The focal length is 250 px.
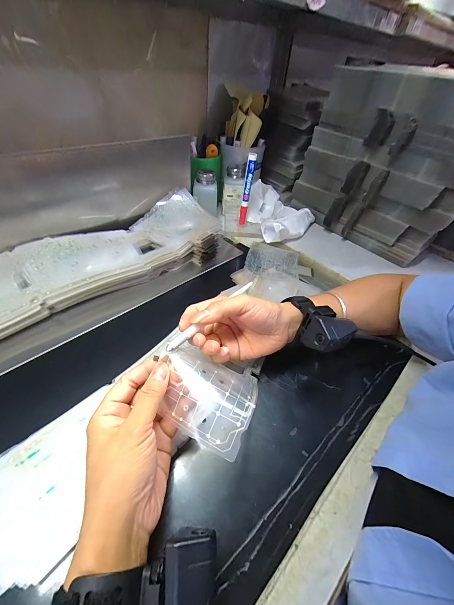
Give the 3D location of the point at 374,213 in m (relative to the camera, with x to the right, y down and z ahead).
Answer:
(0.290, -0.176, 0.499)

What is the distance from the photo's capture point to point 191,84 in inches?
21.21

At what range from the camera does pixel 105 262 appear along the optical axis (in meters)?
0.39

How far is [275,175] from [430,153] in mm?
340

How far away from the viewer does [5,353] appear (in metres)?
0.33

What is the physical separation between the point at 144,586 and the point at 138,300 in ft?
1.12

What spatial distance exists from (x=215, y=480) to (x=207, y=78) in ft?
2.32

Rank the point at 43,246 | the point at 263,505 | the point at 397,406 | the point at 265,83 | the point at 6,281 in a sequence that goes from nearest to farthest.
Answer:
the point at 263,505 → the point at 397,406 → the point at 6,281 → the point at 43,246 → the point at 265,83

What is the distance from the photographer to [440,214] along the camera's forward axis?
436 millimetres

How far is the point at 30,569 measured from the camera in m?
0.18

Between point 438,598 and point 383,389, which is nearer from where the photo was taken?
point 438,598

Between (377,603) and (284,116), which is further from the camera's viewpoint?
(284,116)

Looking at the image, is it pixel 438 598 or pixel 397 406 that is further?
pixel 397 406

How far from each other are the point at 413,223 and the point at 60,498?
63.2 cm

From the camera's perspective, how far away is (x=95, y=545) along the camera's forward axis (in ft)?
0.49

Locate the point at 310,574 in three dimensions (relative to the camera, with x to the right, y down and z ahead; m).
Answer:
(0.065, 0.212, 0.198)

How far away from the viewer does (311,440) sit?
265 mm

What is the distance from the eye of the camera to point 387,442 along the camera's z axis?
24.6cm

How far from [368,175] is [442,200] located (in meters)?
0.12

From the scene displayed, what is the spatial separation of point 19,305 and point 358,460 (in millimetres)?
431

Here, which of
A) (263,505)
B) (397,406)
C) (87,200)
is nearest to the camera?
(263,505)

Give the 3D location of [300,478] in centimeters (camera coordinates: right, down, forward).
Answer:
(7.0, 16.8, 24.2)

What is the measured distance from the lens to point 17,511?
0.671 feet
